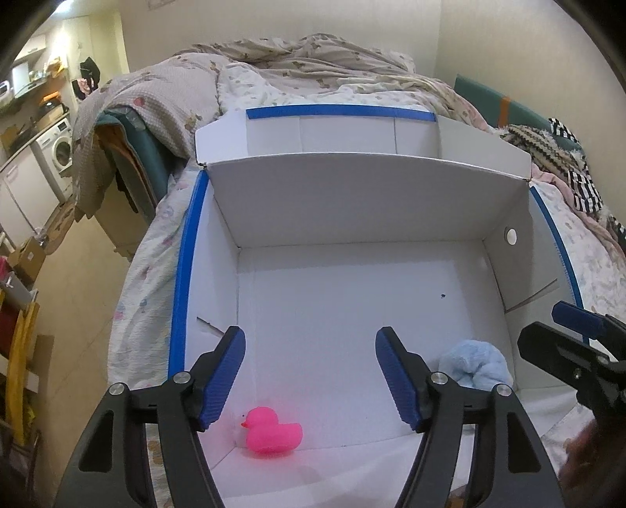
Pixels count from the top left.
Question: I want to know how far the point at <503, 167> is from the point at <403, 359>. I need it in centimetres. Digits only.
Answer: 29.9

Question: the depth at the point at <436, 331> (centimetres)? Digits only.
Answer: 22.5

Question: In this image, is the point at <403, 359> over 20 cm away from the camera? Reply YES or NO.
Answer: NO

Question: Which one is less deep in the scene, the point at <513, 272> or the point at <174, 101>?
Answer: point at <513, 272>

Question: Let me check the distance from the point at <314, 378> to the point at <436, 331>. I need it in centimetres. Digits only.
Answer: 13.6

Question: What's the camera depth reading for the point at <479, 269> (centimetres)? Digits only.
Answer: 25.8

